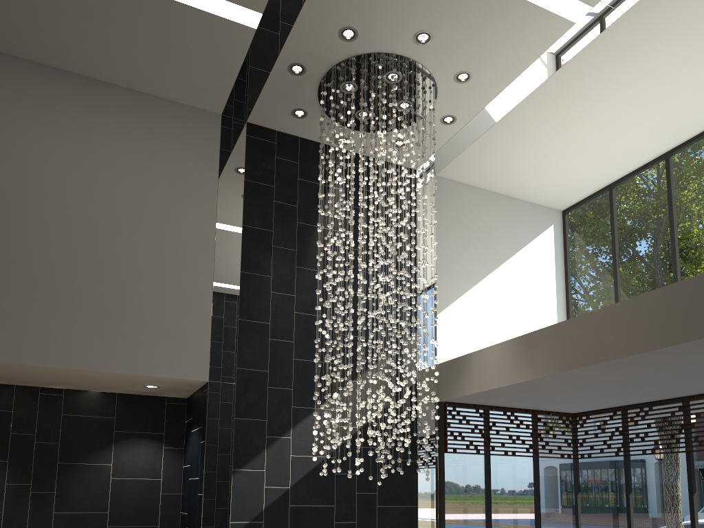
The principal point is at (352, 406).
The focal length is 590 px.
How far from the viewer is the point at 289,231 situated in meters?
7.03

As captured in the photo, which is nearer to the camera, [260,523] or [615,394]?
[260,523]

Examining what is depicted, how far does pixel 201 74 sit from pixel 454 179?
11.8ft

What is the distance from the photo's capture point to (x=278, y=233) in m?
6.97

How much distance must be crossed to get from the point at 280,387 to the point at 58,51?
402cm

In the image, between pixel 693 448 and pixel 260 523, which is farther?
pixel 693 448

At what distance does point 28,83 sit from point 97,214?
144cm

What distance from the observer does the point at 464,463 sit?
7.68 meters

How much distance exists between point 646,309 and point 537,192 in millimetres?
4280

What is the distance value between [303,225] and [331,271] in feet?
3.01

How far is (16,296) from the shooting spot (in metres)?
5.69

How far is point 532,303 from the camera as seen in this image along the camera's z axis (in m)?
8.56

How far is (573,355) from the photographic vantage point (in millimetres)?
5600

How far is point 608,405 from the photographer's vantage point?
7767 mm

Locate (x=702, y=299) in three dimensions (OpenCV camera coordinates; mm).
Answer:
(2643, -807, 4473)

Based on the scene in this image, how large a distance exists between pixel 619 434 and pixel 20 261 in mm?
7227

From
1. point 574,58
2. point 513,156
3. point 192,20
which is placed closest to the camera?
point 192,20

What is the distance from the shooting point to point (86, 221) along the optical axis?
6.06 m

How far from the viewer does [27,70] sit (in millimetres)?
6003

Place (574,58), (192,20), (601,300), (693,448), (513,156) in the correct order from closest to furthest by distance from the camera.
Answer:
(192,20)
(574,58)
(693,448)
(513,156)
(601,300)

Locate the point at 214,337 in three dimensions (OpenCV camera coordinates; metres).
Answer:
(-1.50, -0.75, 6.48)

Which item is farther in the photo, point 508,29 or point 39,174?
point 39,174

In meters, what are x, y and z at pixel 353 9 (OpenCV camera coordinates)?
(0.02, -3.58, 5.35)
